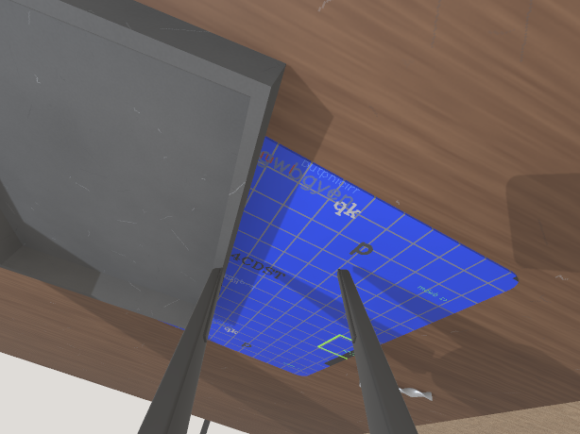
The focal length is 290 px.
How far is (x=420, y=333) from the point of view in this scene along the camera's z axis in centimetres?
20.7

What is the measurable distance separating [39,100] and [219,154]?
0.273 feet

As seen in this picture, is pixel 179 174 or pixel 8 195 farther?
pixel 8 195

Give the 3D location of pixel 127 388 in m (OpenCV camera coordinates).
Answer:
(-0.325, 0.340, 0.563)

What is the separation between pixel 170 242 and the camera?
0.592 feet

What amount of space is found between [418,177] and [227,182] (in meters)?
0.086

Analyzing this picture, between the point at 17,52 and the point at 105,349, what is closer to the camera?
the point at 17,52

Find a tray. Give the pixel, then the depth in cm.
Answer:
(117,146), 13.5 cm

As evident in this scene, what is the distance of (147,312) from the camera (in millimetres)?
219

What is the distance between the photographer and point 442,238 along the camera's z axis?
14.0 cm

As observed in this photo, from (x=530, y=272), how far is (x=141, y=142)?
0.654 feet

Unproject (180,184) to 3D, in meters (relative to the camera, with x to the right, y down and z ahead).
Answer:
(-0.055, -0.017, 0.144)

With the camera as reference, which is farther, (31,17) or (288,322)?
(288,322)

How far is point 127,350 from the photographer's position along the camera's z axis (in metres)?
0.382

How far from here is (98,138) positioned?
0.134 meters

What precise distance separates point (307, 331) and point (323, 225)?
12.5 centimetres

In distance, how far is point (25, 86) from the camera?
12.2 cm

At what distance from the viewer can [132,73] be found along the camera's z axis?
109mm
